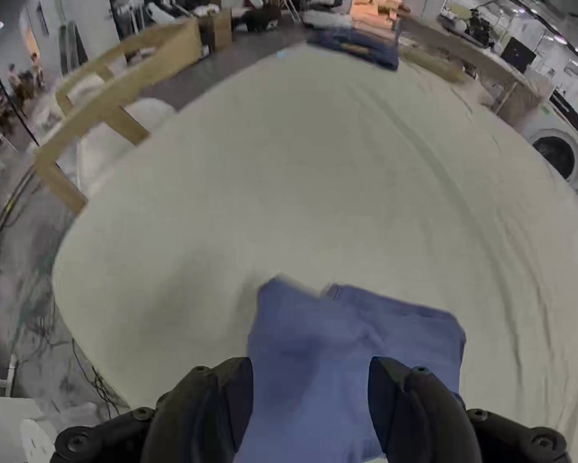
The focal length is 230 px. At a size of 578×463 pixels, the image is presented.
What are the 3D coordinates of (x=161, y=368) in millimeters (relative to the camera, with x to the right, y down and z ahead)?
(-148, 148, 204)

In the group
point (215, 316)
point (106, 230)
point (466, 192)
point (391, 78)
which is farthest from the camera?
point (391, 78)

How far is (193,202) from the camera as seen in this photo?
0.294 meters

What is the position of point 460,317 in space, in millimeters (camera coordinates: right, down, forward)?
(219, 105, 223)

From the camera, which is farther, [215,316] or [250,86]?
[250,86]

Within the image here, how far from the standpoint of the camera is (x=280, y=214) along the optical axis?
0.286m

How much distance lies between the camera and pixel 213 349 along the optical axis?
0.709ft

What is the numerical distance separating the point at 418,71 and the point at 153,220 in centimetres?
90.8

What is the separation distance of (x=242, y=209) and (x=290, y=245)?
0.078 meters

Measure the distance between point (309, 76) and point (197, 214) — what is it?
1.373ft

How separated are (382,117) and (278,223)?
0.312 meters

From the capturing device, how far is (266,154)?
1.092ft

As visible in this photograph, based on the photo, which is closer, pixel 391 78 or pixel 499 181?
pixel 499 181

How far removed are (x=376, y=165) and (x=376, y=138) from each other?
2.80 inches

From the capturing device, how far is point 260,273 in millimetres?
253

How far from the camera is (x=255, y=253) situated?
264 mm

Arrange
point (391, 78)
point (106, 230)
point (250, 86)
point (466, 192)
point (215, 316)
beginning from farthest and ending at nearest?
point (391, 78) > point (250, 86) > point (466, 192) > point (106, 230) > point (215, 316)

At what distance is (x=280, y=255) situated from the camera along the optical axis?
0.860 ft

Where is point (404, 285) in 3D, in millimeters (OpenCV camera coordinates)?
(137, 63, 245)

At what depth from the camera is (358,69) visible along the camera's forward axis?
509mm

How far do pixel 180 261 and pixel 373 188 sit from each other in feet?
0.900

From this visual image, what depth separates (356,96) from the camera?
0.428m

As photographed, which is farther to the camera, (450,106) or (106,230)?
(450,106)
